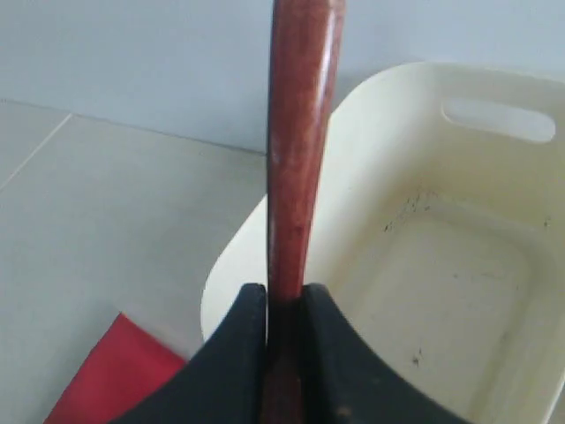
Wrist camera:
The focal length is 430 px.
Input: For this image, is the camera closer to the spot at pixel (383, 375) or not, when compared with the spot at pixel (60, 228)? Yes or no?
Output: yes
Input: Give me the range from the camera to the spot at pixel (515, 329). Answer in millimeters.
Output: 321 mm
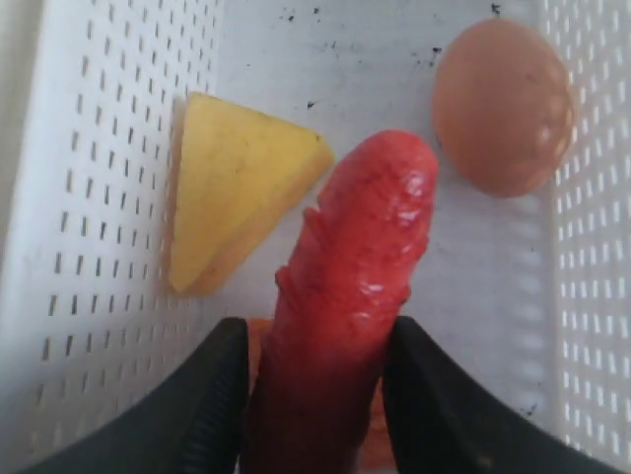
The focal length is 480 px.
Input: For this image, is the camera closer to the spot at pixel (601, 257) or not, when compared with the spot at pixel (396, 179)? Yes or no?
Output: no
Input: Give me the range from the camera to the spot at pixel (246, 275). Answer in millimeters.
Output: 183 mm
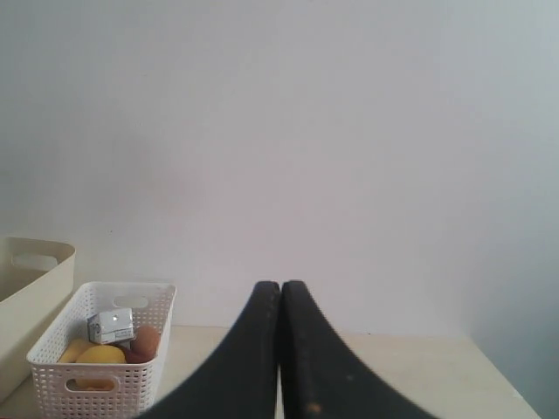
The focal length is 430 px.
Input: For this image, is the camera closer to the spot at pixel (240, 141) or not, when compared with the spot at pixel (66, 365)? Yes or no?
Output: no
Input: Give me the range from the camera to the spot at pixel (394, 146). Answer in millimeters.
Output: 674 mm
